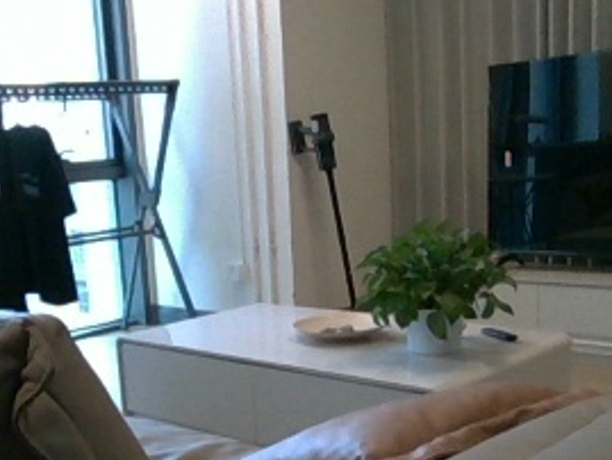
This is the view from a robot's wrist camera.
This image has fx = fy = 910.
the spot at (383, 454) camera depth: 1002 mm.
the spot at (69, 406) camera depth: 620 mm.
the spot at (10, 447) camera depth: 591 mm.
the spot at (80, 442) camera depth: 621 mm.
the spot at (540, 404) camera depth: 1162 mm.
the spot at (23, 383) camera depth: 584 mm.
